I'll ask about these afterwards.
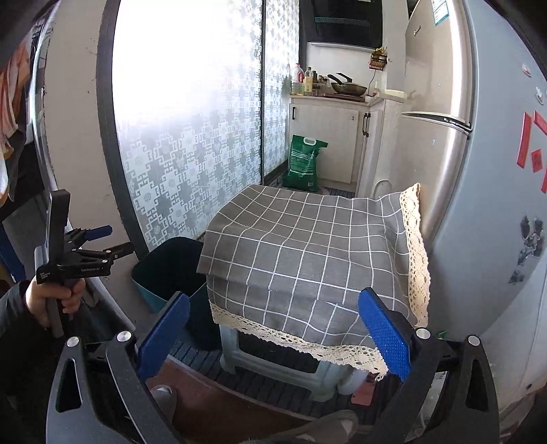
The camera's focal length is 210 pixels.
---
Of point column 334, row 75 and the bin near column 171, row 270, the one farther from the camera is point column 334, row 75.
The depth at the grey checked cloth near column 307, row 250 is 0.288 metres.
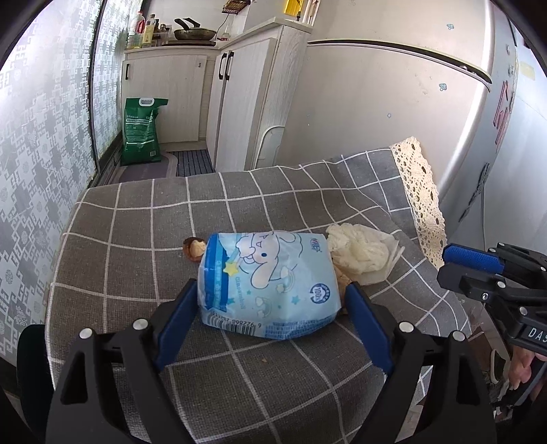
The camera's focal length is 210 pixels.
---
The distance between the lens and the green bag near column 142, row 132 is 0.967 metres.
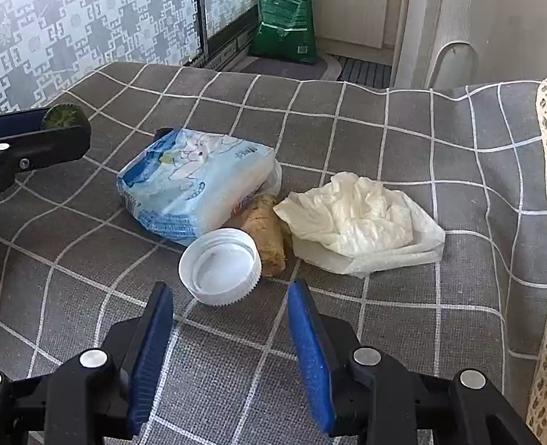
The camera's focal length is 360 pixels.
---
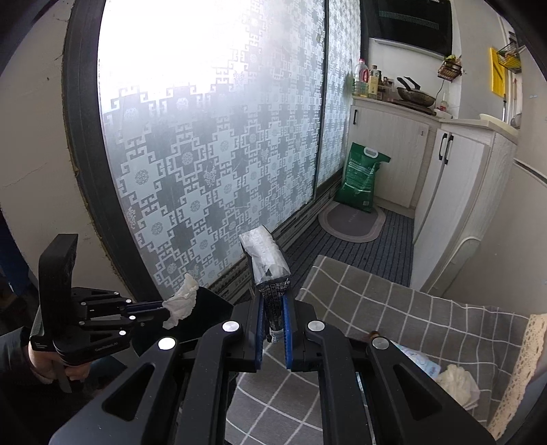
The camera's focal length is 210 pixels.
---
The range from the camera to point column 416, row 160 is 1.045 metres.
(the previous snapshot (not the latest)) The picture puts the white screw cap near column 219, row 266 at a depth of 0.138 metres.
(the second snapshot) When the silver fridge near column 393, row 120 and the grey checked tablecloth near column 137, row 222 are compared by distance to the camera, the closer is the grey checked tablecloth.
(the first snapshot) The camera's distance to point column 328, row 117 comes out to 1.347 metres.
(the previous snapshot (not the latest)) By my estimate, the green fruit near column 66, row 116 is 0.160 metres from the camera.
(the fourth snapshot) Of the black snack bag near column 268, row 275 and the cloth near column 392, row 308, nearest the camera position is the black snack bag.
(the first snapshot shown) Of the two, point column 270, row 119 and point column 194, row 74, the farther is point column 270, row 119.
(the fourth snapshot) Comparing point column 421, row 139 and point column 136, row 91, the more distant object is point column 421, row 139.
